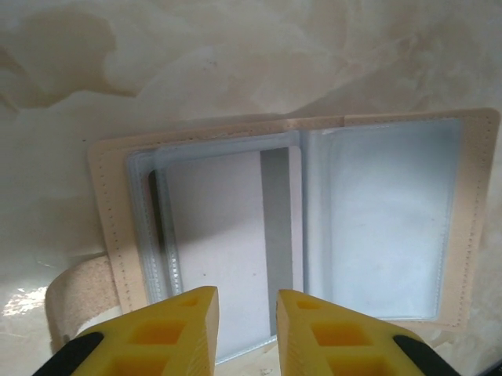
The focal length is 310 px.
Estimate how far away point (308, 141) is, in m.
0.132
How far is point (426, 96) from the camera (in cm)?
16.8
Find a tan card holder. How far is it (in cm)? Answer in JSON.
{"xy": [356, 211], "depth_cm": 13.2}
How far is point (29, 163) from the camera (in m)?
0.095
